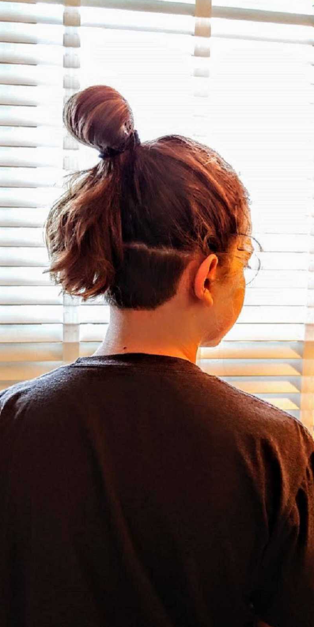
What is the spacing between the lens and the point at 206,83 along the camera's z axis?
106 centimetres

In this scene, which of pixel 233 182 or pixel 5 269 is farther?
pixel 5 269

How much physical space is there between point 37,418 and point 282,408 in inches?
27.5

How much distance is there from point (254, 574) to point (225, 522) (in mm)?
85

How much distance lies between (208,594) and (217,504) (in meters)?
0.11

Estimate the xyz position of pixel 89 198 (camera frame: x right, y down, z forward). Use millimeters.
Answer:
(-76, -130, 670)

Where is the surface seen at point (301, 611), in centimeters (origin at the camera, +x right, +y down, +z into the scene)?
(16, 32, 64)

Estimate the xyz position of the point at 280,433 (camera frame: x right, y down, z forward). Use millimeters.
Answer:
(133, 129, 640)

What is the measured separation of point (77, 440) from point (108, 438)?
3 centimetres

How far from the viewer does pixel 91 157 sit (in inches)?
41.8

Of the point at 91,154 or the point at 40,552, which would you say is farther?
the point at 91,154

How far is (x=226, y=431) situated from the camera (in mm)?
617

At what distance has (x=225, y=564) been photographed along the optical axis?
63cm

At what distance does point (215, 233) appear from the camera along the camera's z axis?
2.17ft

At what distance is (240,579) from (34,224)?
27.2 inches

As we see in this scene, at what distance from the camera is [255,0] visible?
1.09 metres

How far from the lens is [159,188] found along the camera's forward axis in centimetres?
64

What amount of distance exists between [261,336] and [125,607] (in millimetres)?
648

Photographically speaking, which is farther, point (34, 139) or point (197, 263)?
point (34, 139)

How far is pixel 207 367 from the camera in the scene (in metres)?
1.17

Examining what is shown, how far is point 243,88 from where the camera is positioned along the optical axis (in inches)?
42.9
